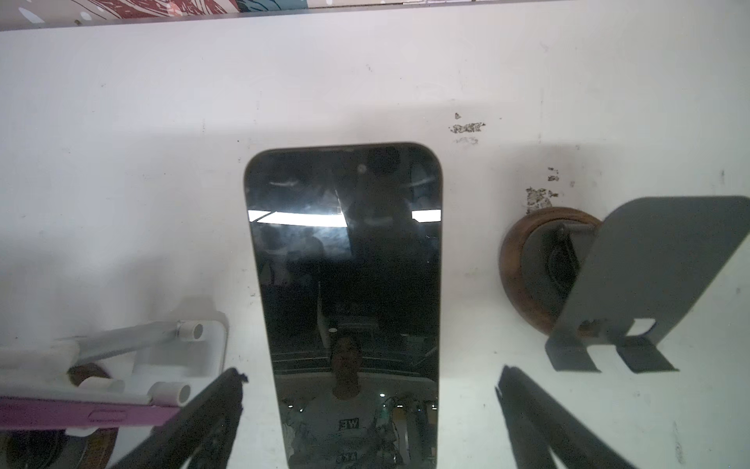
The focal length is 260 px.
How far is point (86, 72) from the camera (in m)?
0.290
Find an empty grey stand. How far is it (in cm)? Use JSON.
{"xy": [649, 276], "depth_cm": 13.4}
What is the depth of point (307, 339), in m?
0.111
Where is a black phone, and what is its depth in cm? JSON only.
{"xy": [344, 264], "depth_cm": 10.0}
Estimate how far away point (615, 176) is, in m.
0.217
